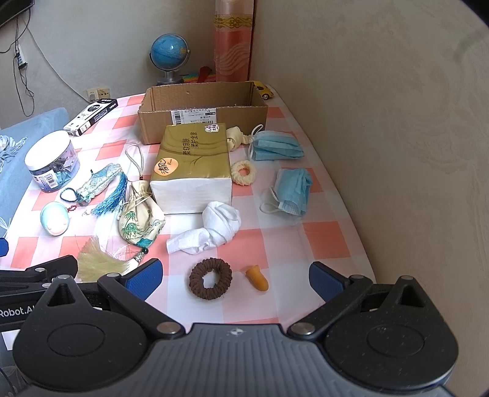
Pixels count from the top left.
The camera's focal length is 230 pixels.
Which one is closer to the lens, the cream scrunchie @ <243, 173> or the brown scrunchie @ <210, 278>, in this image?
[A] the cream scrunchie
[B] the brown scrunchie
[B] the brown scrunchie
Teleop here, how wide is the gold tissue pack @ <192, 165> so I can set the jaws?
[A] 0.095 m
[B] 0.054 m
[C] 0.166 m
[A] 0.095 m
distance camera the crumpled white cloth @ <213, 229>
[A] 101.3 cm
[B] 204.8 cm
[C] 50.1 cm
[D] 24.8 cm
[D] 24.8 cm
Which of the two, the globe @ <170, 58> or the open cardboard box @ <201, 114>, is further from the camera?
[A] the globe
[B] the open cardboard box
[A] the globe
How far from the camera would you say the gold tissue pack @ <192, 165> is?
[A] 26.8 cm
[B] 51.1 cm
[A] 26.8 cm
